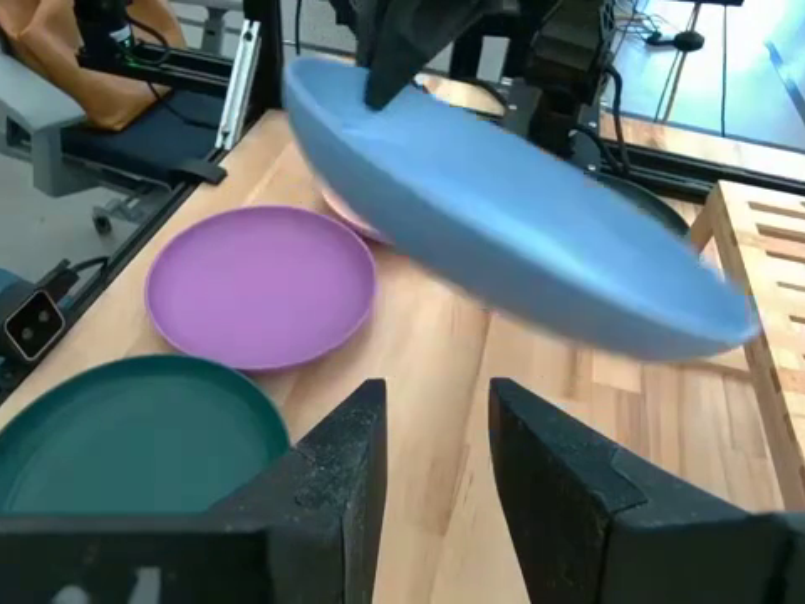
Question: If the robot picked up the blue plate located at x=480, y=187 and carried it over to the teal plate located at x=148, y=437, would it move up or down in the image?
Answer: down

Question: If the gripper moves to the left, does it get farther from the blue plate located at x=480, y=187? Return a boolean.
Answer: true

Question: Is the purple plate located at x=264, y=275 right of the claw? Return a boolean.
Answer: false

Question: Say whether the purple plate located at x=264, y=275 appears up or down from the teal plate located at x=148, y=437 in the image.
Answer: up

